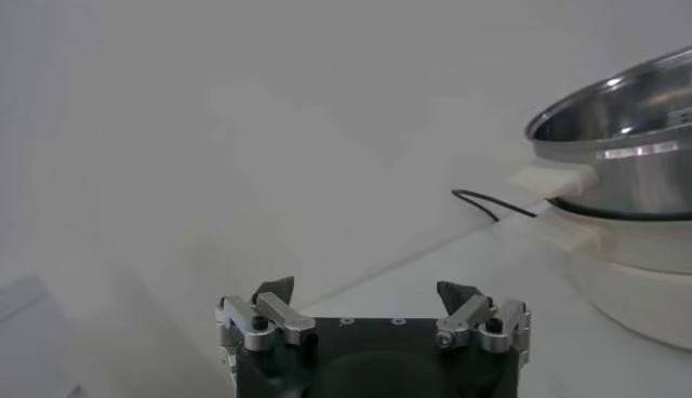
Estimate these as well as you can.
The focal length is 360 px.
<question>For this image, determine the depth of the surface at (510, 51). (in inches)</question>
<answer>24.1</answer>
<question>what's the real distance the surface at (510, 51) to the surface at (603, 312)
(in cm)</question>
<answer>44.9</answer>
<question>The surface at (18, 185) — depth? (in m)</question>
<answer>0.549</answer>
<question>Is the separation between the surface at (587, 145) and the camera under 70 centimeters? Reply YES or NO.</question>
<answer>YES</answer>
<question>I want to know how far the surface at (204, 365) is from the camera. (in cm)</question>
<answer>66.8</answer>
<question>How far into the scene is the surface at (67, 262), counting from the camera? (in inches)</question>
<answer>23.1</answer>
